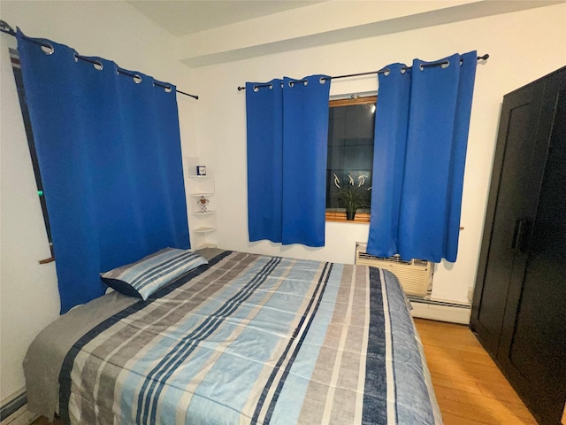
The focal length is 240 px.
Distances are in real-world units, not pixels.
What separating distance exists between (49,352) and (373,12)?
9.95ft

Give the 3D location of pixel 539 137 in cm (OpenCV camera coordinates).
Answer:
(161, -47, 148)

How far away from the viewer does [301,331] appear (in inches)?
49.1

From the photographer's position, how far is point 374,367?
39.8 inches

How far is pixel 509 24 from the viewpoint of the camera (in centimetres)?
181

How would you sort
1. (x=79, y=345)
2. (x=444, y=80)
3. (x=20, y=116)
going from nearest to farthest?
(x=79, y=345) < (x=20, y=116) < (x=444, y=80)

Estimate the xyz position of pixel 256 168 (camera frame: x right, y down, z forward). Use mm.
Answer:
(-280, -470, 2545)

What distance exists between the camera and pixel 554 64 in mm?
1778

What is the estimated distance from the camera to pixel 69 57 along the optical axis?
4.82 ft

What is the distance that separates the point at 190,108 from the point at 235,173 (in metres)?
0.90

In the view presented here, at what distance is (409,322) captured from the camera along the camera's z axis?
4.41 ft

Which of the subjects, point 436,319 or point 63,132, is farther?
point 436,319

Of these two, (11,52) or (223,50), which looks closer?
(11,52)

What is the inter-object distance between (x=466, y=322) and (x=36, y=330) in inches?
134

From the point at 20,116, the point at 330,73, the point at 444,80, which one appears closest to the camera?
the point at 20,116

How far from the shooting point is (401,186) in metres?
2.13

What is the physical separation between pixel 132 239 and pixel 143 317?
790 mm

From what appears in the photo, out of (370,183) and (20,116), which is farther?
(370,183)

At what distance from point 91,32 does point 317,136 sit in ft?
6.20

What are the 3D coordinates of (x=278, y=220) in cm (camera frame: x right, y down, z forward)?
(-5, 8, 257)

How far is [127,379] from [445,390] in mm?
1936

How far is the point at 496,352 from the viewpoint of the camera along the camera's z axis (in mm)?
1813

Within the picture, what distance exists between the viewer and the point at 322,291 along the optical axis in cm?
165
